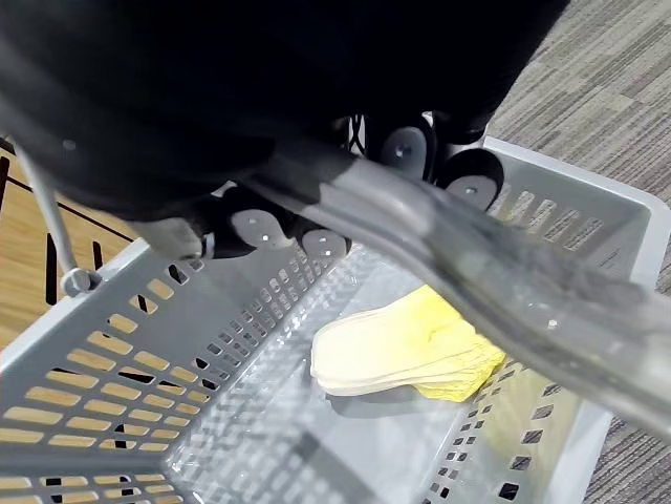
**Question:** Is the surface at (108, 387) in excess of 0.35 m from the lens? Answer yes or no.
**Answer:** No.

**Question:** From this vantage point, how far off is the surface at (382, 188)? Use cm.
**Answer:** 7.0 cm.

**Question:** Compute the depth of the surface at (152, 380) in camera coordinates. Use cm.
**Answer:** 24.5 cm.

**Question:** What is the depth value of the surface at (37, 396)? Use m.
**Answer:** 0.182 m.

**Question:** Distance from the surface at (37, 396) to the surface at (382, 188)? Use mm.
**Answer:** 232 mm.

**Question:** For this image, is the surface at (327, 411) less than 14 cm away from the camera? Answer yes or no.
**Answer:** No.

